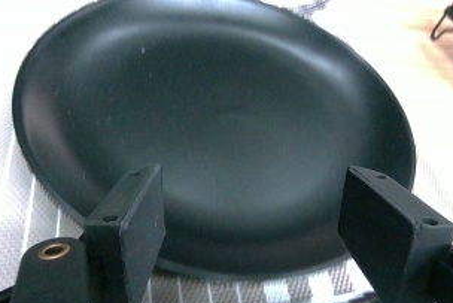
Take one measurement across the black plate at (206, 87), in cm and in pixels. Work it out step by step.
Actual size: about 20.0 cm
Opposite edges: (17, 132), (413, 145)
Size in the image = sqrt((413 - 17)^2 + (145 - 132)^2) = 396 px
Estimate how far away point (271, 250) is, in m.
0.146
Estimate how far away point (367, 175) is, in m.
0.094
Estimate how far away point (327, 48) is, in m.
0.231
